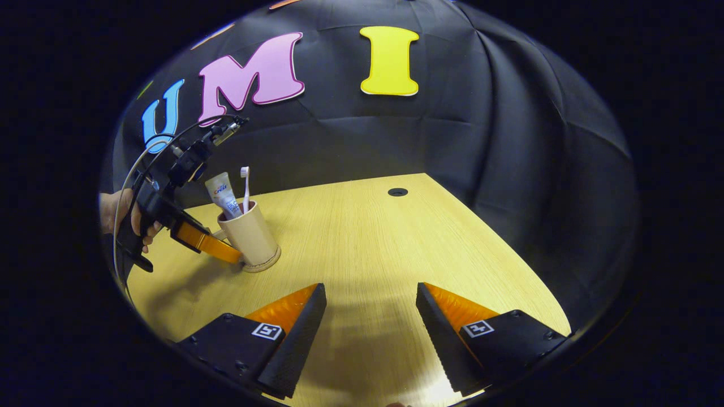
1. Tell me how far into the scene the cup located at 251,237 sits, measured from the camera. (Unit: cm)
Approximately 24 centimeters
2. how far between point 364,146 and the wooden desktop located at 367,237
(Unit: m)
Approximately 0.33 meters
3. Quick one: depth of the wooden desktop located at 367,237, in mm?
Approximately 320 millimeters
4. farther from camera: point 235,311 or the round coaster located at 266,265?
The round coaster located at 266,265
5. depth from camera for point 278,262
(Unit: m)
Approximately 0.27 meters
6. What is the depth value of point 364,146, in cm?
Approximately 51 centimeters
